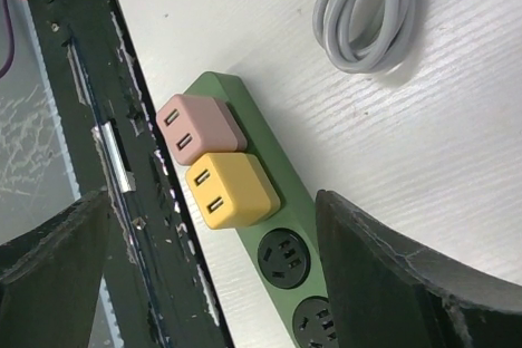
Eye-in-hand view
After a quarter turn clockwise of the image, which of the yellow plug or the black round socket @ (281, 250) lies closer to the left edge?
The black round socket.

From the camera's view, which way, left or right, would the gripper need to slide to meet the black round socket?
Right.

